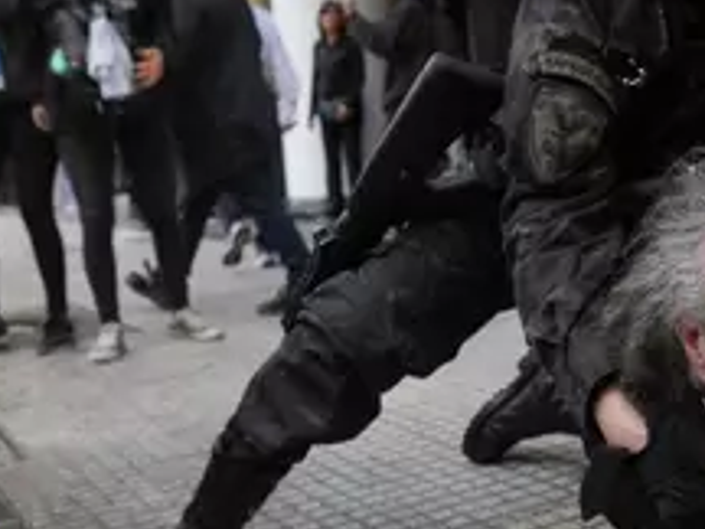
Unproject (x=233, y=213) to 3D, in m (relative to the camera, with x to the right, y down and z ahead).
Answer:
(-0.93, -0.40, 9.94)

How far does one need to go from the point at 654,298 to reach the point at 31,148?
446 centimetres

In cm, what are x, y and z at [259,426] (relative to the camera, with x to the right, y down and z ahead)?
(-17, 31, 236)

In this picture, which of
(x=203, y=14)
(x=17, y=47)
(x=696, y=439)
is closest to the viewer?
(x=696, y=439)

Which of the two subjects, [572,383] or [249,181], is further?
[249,181]

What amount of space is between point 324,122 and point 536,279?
7825 mm

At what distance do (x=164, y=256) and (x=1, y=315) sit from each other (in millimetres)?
1396

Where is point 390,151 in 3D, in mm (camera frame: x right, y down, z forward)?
(78, -219, 2408)

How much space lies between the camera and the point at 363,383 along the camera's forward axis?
232 cm

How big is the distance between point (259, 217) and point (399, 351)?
4.67 meters

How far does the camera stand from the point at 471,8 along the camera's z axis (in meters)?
5.18

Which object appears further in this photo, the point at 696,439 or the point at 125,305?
the point at 125,305

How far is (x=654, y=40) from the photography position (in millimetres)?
1975

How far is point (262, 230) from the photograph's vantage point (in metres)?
7.07

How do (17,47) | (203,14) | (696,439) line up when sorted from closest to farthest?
1. (696,439)
2. (17,47)
3. (203,14)

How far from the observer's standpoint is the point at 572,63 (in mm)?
1903

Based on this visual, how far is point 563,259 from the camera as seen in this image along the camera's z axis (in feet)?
6.37

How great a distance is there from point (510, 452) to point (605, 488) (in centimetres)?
168

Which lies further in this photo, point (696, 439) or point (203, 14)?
point (203, 14)

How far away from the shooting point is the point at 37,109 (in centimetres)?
553

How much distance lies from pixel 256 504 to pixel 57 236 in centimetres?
362

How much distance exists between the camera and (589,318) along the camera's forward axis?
1840 mm

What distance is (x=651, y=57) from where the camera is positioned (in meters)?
1.98
